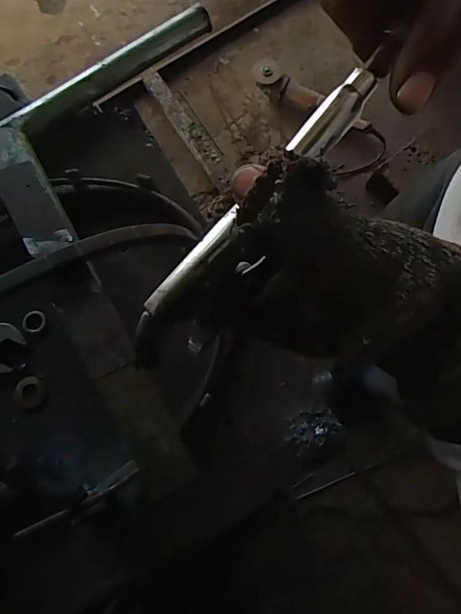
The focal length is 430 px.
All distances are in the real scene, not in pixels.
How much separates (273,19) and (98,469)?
148.6 cm

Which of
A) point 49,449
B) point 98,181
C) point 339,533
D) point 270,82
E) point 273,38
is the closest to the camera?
point 49,449

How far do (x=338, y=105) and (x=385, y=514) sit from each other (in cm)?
108.6

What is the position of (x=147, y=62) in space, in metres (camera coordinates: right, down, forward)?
(-0.075, -0.220, 0.388)

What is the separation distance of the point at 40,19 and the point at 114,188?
1.614m

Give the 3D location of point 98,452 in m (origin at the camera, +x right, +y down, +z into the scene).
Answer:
(-0.096, 0.106, 0.313)

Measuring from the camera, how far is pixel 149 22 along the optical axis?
1427mm

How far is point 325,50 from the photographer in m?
1.363

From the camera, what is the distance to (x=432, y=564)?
3.605ft

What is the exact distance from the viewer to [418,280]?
16.3 centimetres

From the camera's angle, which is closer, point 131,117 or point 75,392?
point 75,392

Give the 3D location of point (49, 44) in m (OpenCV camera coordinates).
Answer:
(-0.617, -0.895, 1.467)

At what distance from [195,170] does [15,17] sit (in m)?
0.986

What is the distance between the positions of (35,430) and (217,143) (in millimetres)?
1135

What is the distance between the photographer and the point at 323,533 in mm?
1095

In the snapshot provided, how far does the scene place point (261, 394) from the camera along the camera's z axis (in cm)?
31.9

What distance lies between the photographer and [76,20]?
147.7cm

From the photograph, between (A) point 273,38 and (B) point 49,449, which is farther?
(A) point 273,38

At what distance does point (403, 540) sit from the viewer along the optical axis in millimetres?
1130

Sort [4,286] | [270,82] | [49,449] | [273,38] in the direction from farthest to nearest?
[273,38] > [270,82] > [49,449] > [4,286]

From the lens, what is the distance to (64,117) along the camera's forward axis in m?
0.374

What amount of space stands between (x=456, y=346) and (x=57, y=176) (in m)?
0.321
